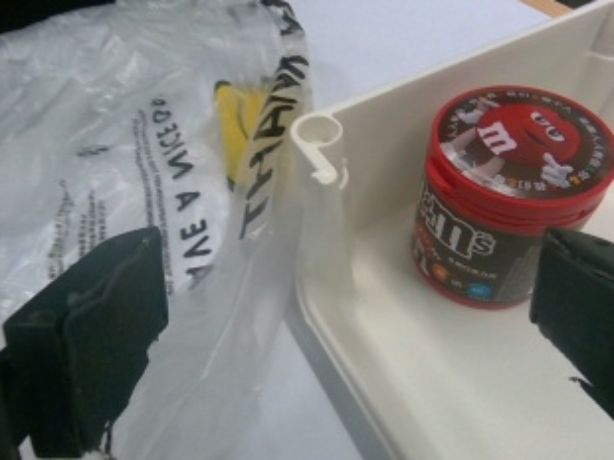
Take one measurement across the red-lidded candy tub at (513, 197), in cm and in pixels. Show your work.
Real span ≈ 9.3 cm
Opposite edges: (441, 292), (555, 95)
Apparent span = √((555 − 441)² + (292 − 95)²) = 228 px
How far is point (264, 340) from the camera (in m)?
0.185
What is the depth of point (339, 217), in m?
0.152
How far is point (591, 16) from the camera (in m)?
0.202
